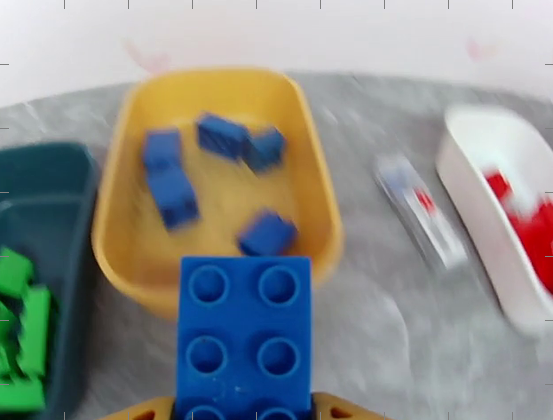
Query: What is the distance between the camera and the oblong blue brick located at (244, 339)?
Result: Roughly 7.6 cm.
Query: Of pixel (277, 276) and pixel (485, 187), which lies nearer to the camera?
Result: Pixel (277, 276) is closer to the camera.
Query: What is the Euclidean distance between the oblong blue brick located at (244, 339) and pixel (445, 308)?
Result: About 26.5 cm.
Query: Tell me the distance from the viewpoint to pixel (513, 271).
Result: I'd say 26.1 cm.
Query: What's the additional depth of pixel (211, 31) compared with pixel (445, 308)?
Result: Something like 12.7 cm.
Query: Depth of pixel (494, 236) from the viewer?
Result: Somewhere near 28.5 cm.
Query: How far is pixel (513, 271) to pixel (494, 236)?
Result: Looks like 3.8 cm.
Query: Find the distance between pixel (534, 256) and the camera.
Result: Pixel (534, 256) sits about 29.8 cm away.
